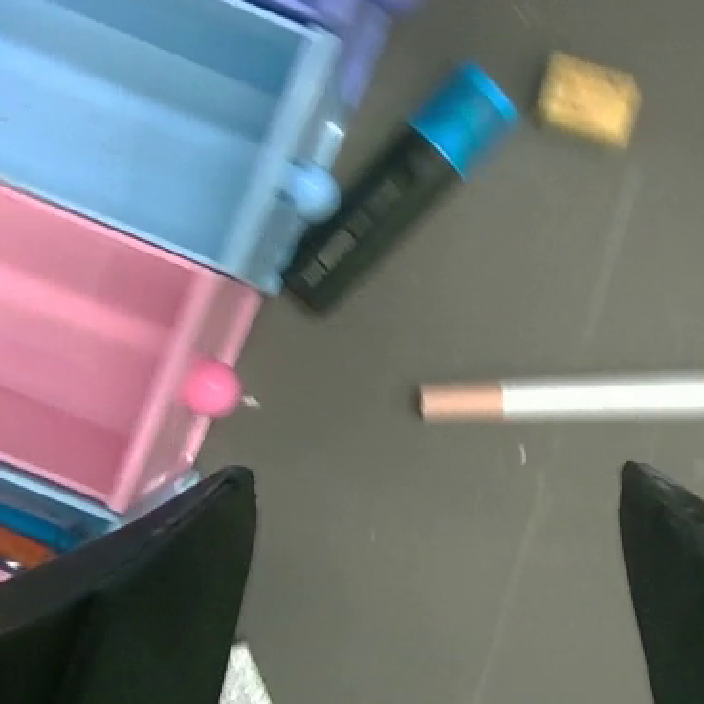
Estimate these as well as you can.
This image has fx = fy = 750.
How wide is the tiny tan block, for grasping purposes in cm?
3.7 centimetres
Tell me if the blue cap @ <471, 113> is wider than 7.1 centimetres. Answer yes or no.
no
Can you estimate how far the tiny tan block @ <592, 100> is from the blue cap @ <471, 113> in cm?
4.6 centimetres
